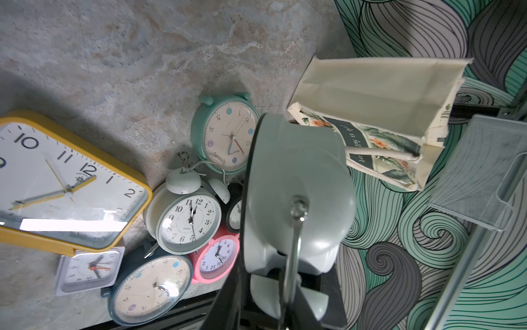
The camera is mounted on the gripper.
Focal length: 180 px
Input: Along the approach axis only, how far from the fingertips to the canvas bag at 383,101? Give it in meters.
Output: 0.264 meters.
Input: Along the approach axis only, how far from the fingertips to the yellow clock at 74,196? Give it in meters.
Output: 0.109 meters.
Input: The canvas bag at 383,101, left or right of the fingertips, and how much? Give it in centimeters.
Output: 20.9 centimeters right.
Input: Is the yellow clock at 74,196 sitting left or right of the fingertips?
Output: Left.
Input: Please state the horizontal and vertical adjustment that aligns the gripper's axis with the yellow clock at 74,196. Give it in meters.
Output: 0.209 meters left, then 0.031 meters down.
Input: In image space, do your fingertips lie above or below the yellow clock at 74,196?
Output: Below.
